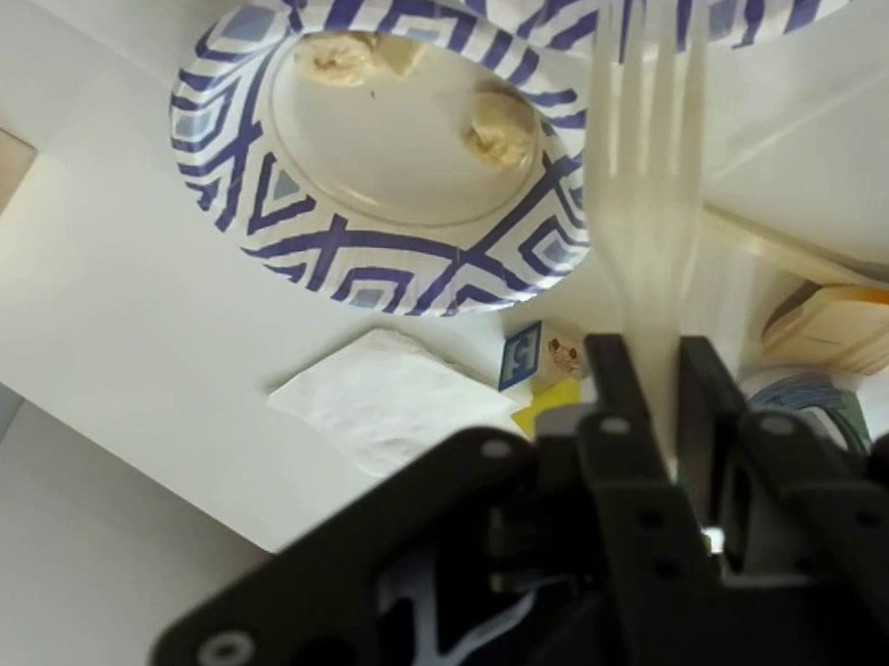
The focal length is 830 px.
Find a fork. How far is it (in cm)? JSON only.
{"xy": [642, 144], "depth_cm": 18.2}
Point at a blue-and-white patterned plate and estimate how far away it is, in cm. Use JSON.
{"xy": [471, 266], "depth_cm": 33.6}
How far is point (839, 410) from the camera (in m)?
0.39
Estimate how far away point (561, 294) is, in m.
0.39
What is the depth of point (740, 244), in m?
0.33
